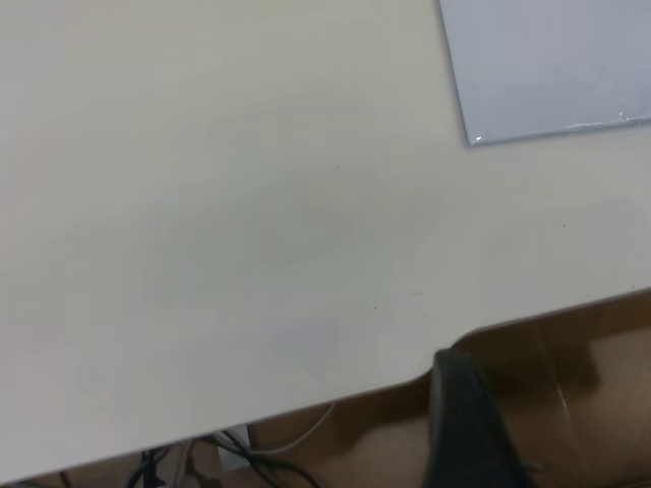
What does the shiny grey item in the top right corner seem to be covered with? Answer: It seems to be covered with clear, glossy plastic.
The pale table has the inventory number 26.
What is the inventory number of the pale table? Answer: Number 26
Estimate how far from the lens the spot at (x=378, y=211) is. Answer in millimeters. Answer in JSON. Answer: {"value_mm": 488}
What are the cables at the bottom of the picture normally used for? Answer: Carrying power or data
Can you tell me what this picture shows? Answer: It shows a pale tabletop seen from above, with a flat grey shiny-edged item at the top right, and a brown floor with cables and a blurry dark shape below the table's edge.
